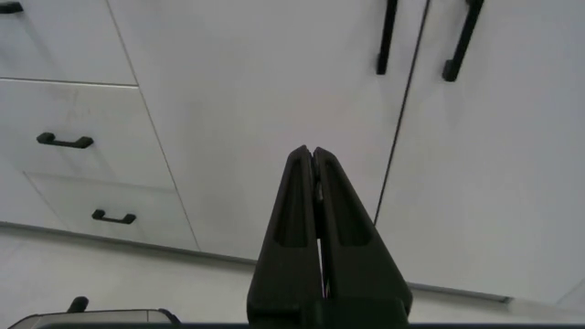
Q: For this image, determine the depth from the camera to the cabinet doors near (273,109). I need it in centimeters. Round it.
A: Approximately 43cm
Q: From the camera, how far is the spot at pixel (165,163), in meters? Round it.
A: Approximately 0.54m
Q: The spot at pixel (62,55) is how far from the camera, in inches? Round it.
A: Approximately 17in
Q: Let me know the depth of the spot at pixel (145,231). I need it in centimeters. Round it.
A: Approximately 71cm
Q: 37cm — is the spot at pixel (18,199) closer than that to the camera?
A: Nope
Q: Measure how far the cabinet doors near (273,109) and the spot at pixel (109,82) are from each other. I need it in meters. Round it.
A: Approximately 0.26m
